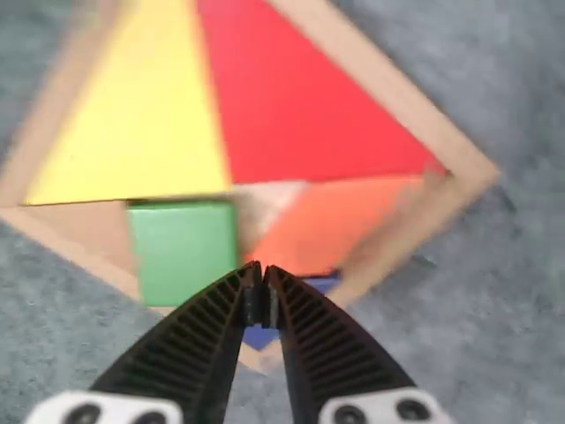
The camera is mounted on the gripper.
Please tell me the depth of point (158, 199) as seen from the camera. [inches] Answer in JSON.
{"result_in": 5.1}
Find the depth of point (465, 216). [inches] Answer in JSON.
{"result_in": 5.5}
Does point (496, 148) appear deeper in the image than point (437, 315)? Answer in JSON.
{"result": false}
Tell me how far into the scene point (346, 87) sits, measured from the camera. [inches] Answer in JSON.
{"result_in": 4.5}
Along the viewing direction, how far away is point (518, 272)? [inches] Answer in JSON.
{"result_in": 5.9}
